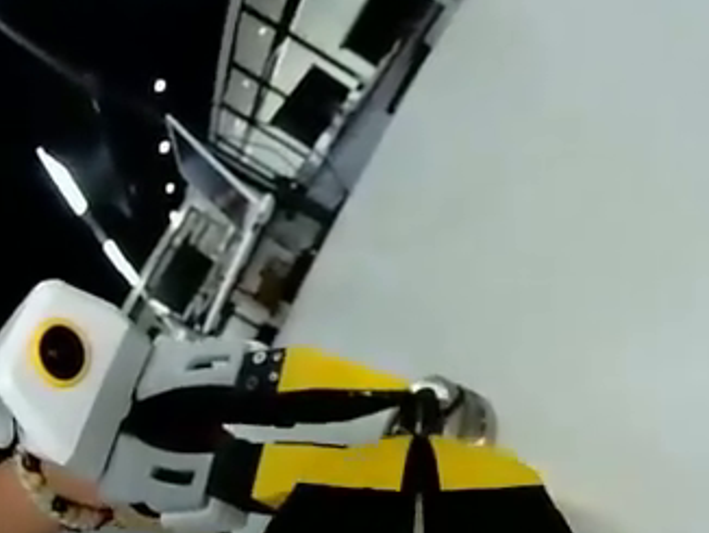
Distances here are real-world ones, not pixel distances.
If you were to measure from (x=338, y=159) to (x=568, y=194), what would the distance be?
2.31 metres

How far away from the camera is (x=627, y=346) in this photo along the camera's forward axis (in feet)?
0.34

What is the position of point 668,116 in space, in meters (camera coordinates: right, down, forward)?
(0.106, -0.049, 0.124)

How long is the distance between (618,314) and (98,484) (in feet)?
0.63

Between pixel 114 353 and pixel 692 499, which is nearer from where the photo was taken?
pixel 692 499

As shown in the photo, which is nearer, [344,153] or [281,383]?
[281,383]

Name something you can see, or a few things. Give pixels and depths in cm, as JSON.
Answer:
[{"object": "wheel", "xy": [451, 410], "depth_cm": 13.8}]

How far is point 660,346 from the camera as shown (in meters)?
0.09

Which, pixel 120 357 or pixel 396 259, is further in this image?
pixel 396 259

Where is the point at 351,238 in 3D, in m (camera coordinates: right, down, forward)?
(-0.004, -0.033, 0.540)

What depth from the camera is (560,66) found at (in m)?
0.23

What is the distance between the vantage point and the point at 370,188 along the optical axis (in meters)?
0.60

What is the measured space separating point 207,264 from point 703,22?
12.308 ft

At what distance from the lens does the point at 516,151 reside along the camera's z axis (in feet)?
0.76

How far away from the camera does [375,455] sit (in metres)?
0.10

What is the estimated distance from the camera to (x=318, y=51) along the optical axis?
3.95 metres

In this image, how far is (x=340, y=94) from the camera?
9.303 feet

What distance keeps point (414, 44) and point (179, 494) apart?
2361 millimetres
